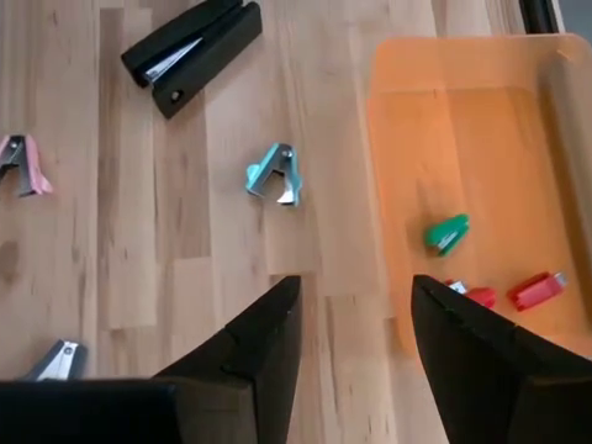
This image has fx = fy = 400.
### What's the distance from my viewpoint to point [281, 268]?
Approx. 0.328 meters.

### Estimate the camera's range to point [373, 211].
Approx. 0.341 meters.

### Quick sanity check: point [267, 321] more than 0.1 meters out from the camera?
No.

